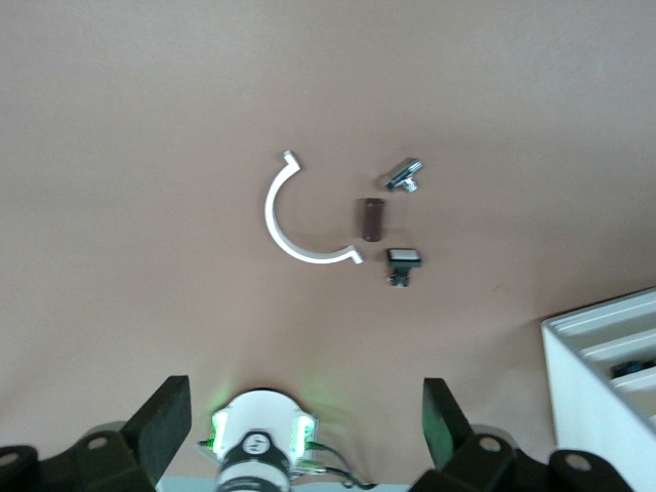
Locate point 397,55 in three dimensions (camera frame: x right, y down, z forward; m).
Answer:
(0.087, -0.257, 0.521)

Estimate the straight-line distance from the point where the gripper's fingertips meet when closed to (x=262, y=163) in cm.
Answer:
46.0

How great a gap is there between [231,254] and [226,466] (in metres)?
0.339

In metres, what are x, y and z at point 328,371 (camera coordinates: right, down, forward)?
(-0.005, 0.224, 0.733)

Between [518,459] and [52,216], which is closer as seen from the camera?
[518,459]

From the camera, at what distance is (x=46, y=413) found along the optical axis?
0.757 metres

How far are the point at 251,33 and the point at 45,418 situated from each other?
2.610ft

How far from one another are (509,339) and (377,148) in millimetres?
428

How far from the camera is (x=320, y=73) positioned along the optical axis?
52.7cm

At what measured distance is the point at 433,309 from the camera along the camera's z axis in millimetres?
685

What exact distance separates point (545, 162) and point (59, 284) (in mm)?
787

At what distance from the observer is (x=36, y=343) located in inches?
27.20

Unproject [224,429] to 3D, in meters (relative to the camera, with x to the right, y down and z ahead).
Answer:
(-0.191, 0.322, 0.709)

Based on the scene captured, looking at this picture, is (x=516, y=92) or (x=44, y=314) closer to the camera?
(x=516, y=92)

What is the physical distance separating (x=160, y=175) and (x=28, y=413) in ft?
1.855

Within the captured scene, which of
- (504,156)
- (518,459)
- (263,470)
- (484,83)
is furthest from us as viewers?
(263,470)

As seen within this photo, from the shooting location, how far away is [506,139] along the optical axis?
570mm

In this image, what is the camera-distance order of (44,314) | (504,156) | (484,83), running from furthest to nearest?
1. (44,314)
2. (504,156)
3. (484,83)

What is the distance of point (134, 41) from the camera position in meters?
0.505

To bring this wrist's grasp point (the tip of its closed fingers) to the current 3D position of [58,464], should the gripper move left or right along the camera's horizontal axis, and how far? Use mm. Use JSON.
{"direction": "left", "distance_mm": 61}

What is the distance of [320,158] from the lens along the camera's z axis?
573mm

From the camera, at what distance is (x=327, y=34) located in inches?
20.02

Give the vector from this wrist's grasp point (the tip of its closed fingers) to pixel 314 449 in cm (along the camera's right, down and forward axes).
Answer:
(-2.4, 33.7, 62.9)

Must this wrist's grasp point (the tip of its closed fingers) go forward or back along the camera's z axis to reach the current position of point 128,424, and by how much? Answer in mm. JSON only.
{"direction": "back", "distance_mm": 47}

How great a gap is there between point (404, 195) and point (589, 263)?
1.130 ft

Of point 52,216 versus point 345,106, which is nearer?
point 345,106

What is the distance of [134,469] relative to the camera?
87mm
